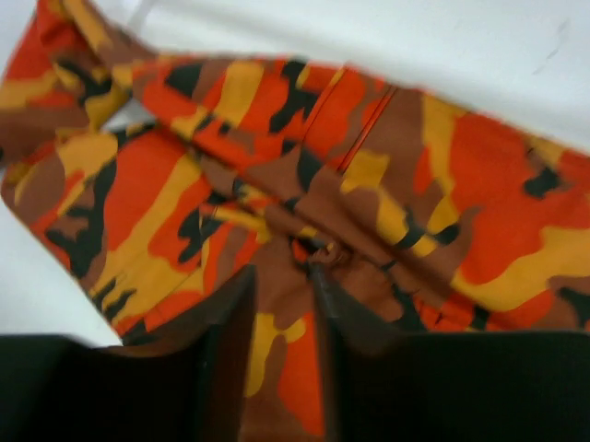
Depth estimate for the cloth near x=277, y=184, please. 31.5 centimetres
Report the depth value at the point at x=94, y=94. 41.2 centimetres
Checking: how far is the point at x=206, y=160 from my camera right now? 35.6 centimetres
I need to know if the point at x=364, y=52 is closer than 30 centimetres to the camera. No
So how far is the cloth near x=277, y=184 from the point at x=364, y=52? 18.9 centimetres
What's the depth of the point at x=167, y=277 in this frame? 36.2 centimetres
